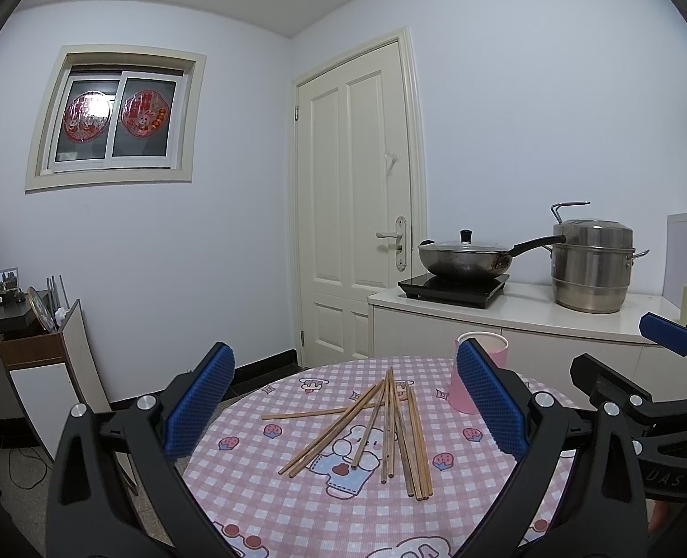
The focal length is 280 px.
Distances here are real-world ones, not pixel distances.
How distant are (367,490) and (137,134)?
179.3 cm

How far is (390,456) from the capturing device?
28.9 cm

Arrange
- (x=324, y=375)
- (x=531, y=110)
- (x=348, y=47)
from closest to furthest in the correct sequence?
(x=324, y=375) < (x=531, y=110) < (x=348, y=47)

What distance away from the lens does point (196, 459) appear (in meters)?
0.260

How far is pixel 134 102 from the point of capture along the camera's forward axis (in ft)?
3.349

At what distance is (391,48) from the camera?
1095 millimetres

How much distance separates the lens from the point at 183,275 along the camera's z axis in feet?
4.523

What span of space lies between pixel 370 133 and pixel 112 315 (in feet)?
5.449

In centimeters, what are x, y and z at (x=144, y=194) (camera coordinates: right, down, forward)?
(-105.4, -42.8, 115.3)

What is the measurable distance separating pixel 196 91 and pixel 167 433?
1.832 m

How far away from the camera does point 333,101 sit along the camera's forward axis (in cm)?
142.6

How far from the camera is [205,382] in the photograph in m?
0.087

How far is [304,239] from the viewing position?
1753 millimetres

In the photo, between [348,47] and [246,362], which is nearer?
[348,47]

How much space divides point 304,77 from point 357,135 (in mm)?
722

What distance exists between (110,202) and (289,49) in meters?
1.696

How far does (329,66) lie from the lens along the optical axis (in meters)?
1.379

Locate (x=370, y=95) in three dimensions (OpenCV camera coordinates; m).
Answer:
(0.143, -0.970, 1.247)

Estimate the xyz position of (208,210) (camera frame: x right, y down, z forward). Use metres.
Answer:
(-0.775, -0.384, 1.439)

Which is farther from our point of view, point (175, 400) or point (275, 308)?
point (275, 308)

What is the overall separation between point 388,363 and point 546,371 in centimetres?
37.9

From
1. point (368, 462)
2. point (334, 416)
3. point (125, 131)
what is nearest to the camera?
point (368, 462)

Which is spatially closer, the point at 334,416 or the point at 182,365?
the point at 334,416
